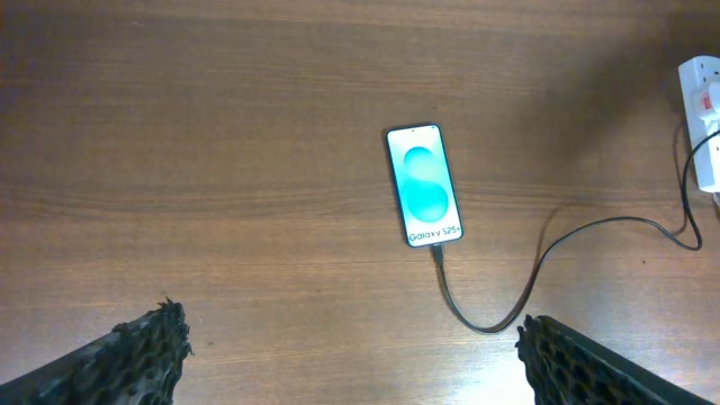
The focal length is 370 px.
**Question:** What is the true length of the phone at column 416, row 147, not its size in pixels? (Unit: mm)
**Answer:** 160

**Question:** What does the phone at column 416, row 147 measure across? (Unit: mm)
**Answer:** 77

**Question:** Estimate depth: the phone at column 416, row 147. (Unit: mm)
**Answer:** 492

